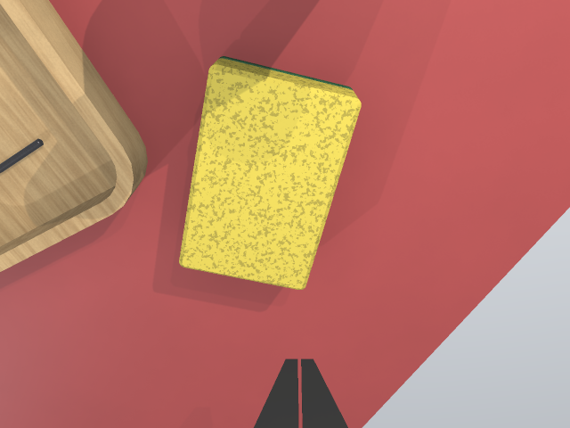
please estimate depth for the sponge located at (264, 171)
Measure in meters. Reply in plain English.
The sponge located at (264, 171) sits 0.205 meters from the camera.
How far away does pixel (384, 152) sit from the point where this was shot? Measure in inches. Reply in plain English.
The estimated depth of pixel (384, 152) from the camera is 9.1 inches.
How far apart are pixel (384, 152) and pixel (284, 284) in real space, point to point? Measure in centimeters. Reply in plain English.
The direct distance between pixel (384, 152) and pixel (284, 284) works out to 8.4 centimeters.
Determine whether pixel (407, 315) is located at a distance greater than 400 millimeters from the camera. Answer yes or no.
no
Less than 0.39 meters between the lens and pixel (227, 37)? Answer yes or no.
yes
